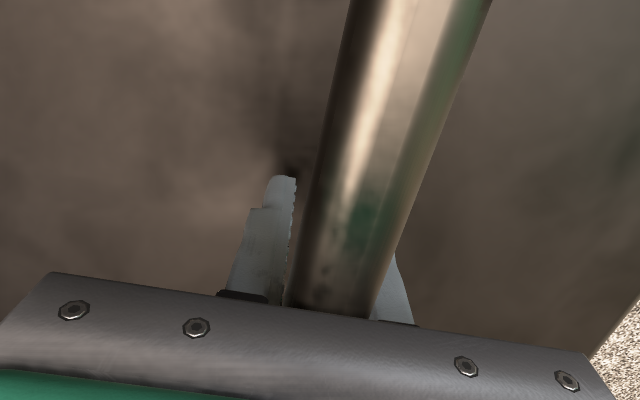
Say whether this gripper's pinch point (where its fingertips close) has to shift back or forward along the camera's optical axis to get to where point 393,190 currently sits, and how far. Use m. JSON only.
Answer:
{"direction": "back", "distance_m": 0.099}

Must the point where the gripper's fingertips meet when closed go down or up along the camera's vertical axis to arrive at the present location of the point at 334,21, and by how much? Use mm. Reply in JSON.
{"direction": "up", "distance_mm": 65}

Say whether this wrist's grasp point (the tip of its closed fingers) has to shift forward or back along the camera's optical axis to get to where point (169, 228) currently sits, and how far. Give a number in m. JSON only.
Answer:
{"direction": "forward", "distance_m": 0.019}

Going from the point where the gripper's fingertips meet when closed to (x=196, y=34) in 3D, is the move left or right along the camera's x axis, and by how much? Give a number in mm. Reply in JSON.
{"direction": "left", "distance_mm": 44}

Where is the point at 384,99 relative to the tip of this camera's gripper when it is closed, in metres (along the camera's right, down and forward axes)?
(0.011, -0.016, -0.107)

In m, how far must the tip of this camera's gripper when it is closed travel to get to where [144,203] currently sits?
0.079

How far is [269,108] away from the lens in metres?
0.156

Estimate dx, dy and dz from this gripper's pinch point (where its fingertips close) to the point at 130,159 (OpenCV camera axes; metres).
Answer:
(-0.080, -0.018, 0.002)

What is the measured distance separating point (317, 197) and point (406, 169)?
0.65 inches

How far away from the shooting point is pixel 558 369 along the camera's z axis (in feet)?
0.255

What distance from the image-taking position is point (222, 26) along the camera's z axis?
0.141m

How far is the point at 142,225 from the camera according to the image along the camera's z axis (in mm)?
183

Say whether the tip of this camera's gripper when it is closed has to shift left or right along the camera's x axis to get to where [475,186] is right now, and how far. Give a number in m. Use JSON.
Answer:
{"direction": "right", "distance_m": 0.071}

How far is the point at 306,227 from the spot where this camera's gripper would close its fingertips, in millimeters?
90

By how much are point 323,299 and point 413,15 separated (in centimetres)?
5.3

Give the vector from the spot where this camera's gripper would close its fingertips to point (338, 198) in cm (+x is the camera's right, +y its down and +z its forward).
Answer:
(0.5, -0.1, -9.8)

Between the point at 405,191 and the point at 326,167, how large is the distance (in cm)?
1.4

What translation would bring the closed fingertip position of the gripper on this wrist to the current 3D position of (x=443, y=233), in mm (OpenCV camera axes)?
(60, 15, 20)

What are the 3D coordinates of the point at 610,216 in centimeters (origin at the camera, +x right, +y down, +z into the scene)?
(13.4, 0.8, 18.0)

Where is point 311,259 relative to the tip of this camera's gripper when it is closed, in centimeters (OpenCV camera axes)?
(0.0, 1.0, -8.9)
